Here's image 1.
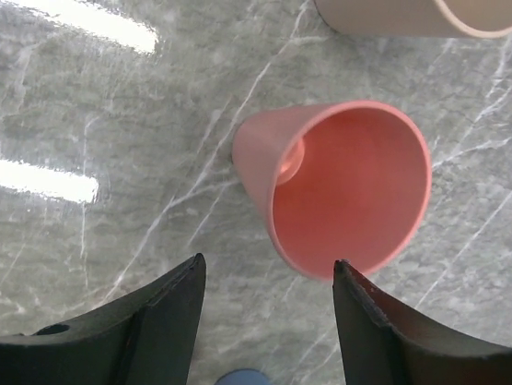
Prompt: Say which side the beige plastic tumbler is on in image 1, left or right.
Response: right

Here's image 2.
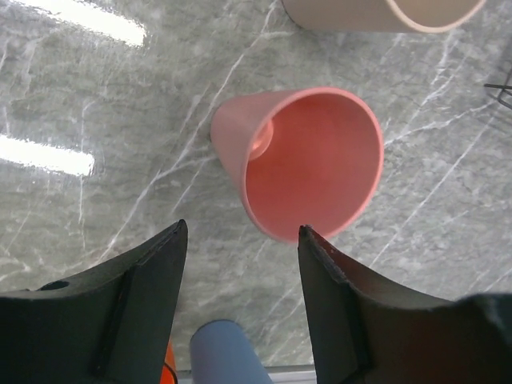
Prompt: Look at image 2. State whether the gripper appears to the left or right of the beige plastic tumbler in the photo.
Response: left

